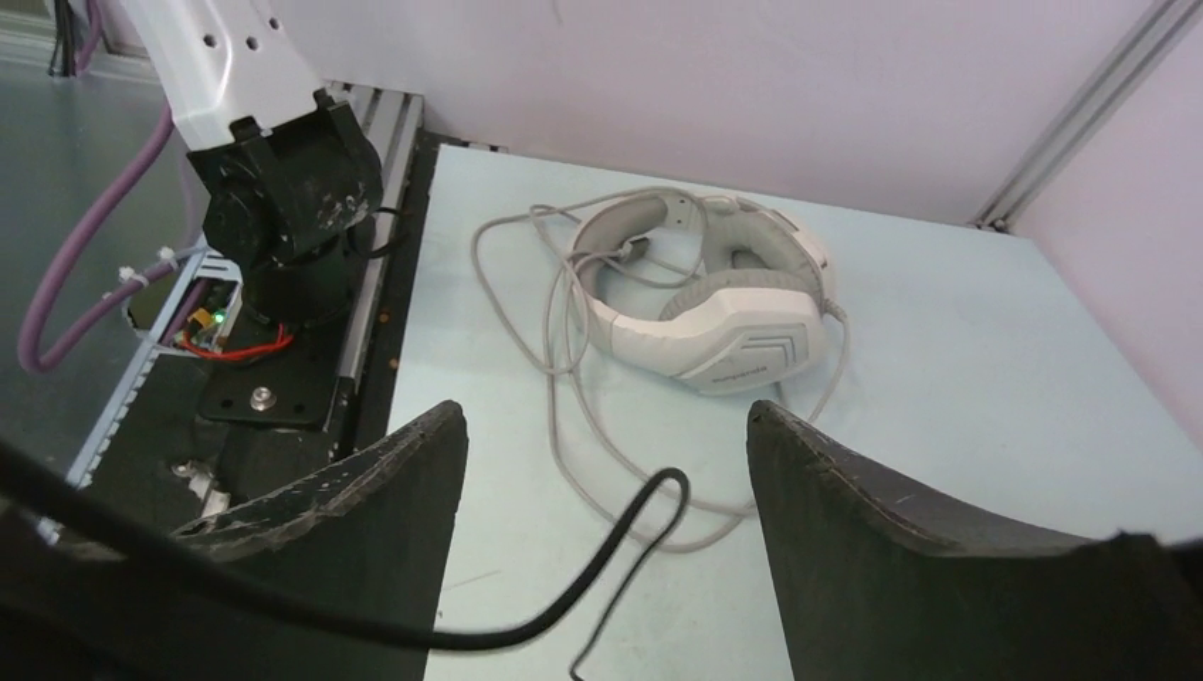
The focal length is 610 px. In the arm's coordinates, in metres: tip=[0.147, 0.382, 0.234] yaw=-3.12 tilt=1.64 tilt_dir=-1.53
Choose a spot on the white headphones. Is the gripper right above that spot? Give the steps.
White headphones: at (736, 334)
Going straight down, the gripper lands at: (507, 673)
Gap right in the picture ≈ 0.118 m
Gap up in the picture ≈ 0.186 m
Picture right, in the arm's axes = (cos(yaw), sin(yaw)) = (cos(-3.12), sin(-3.12)) = (-1.000, -0.022)
Picture up, in the arm's axes = (-sin(yaw), cos(yaw)) = (0.022, -1.000)
Move = gap right · picture right + gap up · picture up = 0.118 · (-1.000, -0.022) + 0.186 · (0.022, -1.000) = (-0.114, -0.189) m
Target = tip + move = (0.147, 0.382) + (-0.114, -0.189) = (0.033, 0.193) m
Length of the move = √((-0.114)² + (-0.189)²) = 0.221 m
Lined up (within 0.02 m)? 0.221 ≥ 0.02, so no
